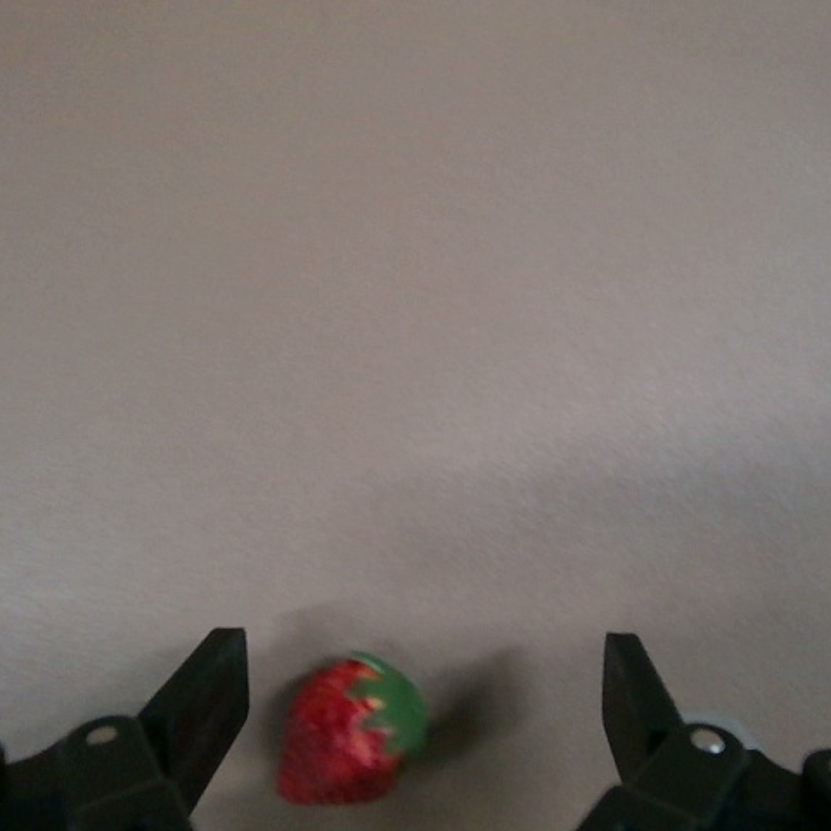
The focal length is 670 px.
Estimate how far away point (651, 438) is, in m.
0.202
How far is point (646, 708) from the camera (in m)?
0.120
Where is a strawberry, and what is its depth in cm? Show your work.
Location: (355, 722)
Opposite edges: (286, 721), (423, 743)
Size in pixels = √((423 - 286)² + (743 - 721)²) = 139 px
Actual size ≈ 3.3 cm
Depth = focal length × actual size / size in pixels = 670 × 3.3 / 139 = 15.9 cm
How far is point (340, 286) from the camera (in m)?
0.193
